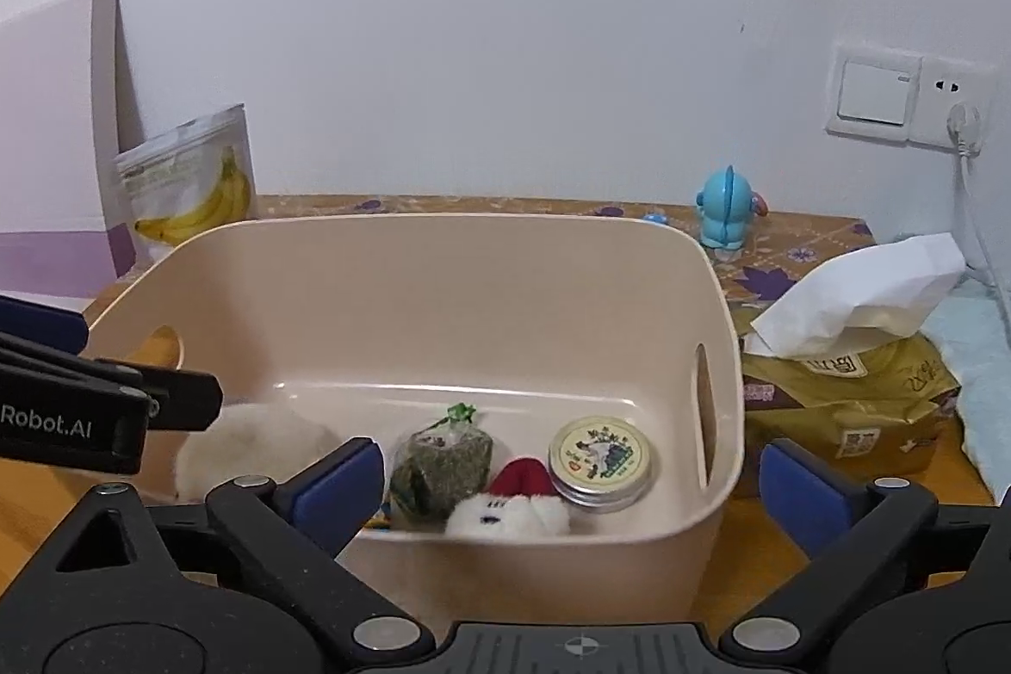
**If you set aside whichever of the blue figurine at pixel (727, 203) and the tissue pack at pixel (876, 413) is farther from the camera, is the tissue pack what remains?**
yes

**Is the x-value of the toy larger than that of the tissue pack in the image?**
no

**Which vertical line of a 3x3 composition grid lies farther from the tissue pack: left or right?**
left

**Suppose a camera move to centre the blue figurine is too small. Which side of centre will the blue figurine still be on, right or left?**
right

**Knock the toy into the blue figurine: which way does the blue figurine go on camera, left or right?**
right

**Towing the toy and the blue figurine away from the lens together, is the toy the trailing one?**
yes

